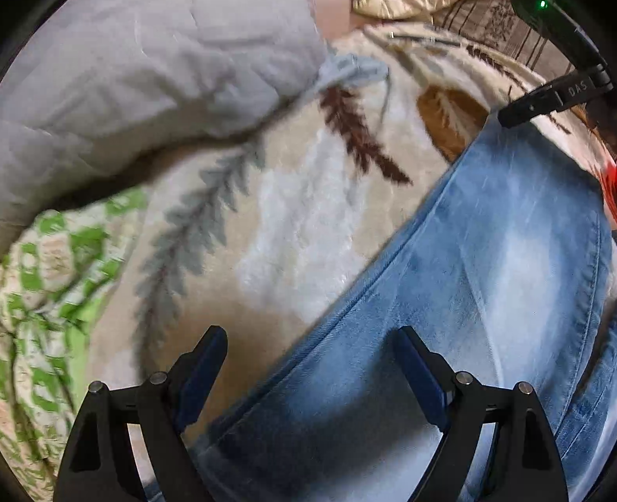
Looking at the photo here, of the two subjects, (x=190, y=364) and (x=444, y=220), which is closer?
(x=190, y=364)

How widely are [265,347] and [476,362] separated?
4.83 inches

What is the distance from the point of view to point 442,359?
0.256ft

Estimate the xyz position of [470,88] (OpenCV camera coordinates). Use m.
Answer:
(0.195, -0.202, 0.193)

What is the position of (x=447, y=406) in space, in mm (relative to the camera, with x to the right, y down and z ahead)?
(46, 51, 58)

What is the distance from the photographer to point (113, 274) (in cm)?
15.1

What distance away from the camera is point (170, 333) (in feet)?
0.43

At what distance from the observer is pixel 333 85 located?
194 mm

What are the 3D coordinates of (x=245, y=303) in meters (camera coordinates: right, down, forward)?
(-0.036, 0.030, 0.133)

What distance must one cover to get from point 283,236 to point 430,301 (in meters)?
0.09

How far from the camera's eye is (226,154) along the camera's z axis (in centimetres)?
18.0

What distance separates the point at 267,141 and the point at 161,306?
145 mm

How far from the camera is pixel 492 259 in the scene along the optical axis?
11.9 centimetres

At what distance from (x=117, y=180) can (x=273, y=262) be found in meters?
0.17

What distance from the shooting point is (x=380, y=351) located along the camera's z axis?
11.1 centimetres

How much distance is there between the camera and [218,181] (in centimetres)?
17.0

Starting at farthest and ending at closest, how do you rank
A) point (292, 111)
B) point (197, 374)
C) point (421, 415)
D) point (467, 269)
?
point (292, 111) > point (467, 269) > point (421, 415) > point (197, 374)

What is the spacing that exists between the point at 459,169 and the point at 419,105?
0.09m

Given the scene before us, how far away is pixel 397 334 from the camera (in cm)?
10.9

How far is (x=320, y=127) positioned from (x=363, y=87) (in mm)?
80

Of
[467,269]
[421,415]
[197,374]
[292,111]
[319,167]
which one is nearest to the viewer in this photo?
[197,374]

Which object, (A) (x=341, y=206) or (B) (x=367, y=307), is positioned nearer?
(B) (x=367, y=307)

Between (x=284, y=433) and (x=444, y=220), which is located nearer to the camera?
(x=284, y=433)
